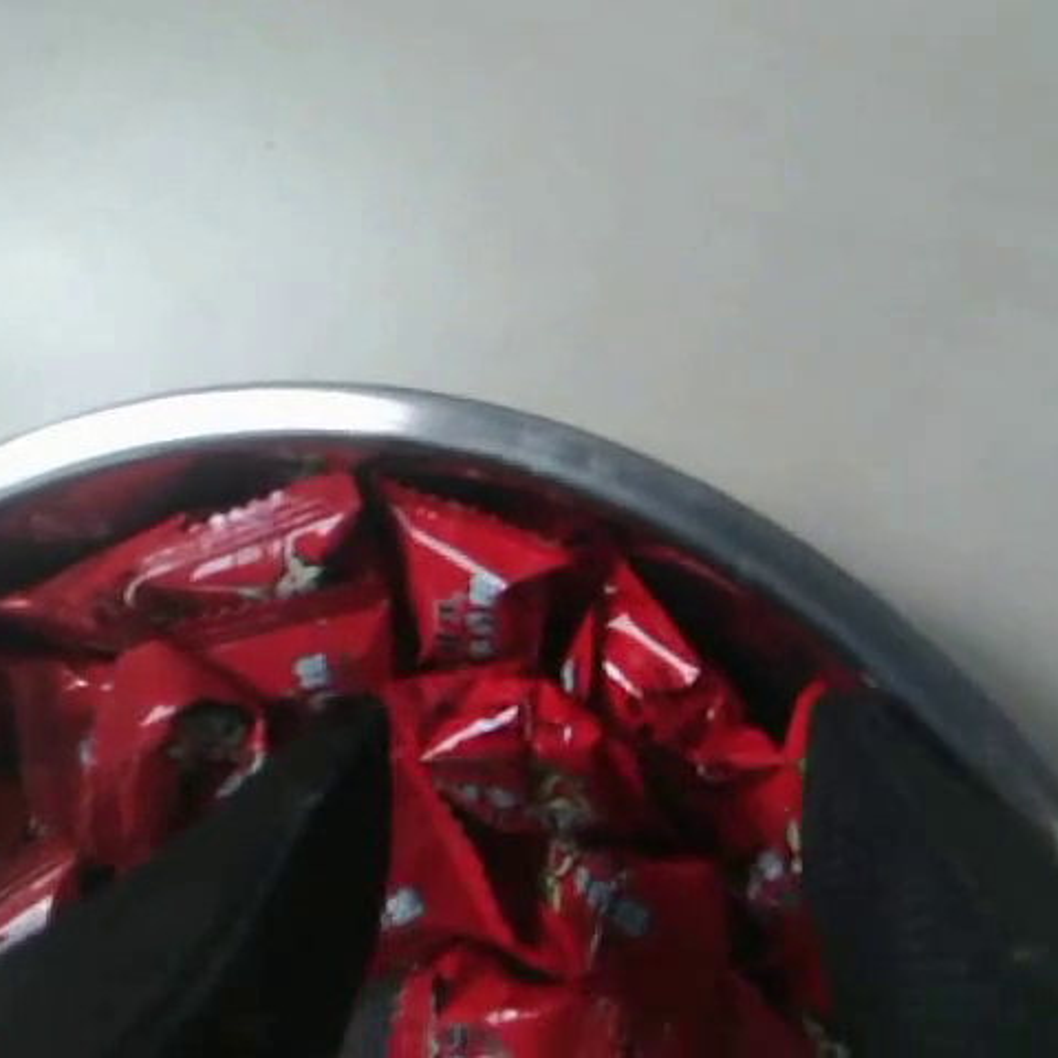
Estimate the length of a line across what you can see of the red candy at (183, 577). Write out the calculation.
Physical size ≈ 1.4 cm
Edges: (167, 522), (194, 615)
Apparent size = √((194 − 167)² + (615 − 522)²) = 97 px
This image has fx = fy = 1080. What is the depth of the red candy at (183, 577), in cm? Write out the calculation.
Distance = focal length × physical size / apparent size = 1080 × 1.4 / 97 = 15.6 cm
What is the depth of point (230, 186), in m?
0.196
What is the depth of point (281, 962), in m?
0.083
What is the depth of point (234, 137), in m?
0.198
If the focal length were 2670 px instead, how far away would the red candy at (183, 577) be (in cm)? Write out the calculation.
Distance = focal length × physical size / apparent size = 2670 × 1.4 / 97 = 38.5 cm
